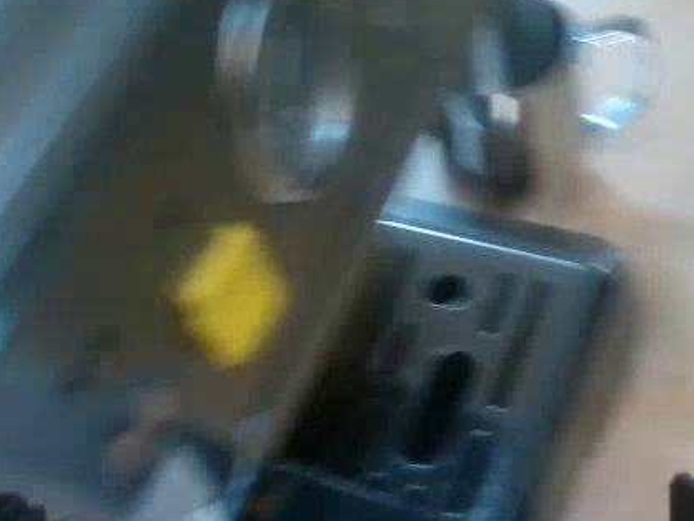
please estimate depth for the spot at pixel column 64, row 358
(in m) Digits only.
0.158
please estimate depth for the drip tray near column 488, row 338
(in m) Digits only.
0.429
please estimate depth for the black knob near column 515, row 35
(in m) Digits only.
0.507
please estimate depth for the yellow tag near column 230, row 290
(in m) Digits only.
0.189
